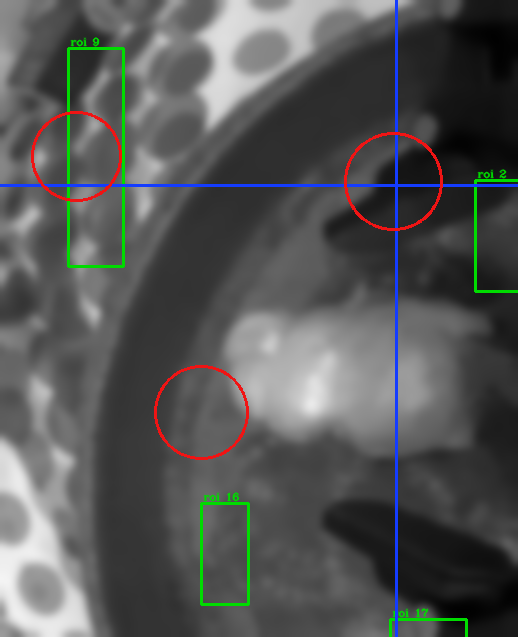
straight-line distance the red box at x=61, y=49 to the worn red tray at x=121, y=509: 0.21 m
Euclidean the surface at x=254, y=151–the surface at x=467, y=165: 0.08 m
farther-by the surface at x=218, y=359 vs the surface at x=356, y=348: 0.06 m
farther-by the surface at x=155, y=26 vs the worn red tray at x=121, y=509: 0.05 m
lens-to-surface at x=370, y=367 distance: 0.10 m
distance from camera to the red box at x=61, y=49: 0.18 m
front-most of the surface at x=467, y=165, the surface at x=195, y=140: the surface at x=467, y=165
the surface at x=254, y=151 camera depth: 0.13 m
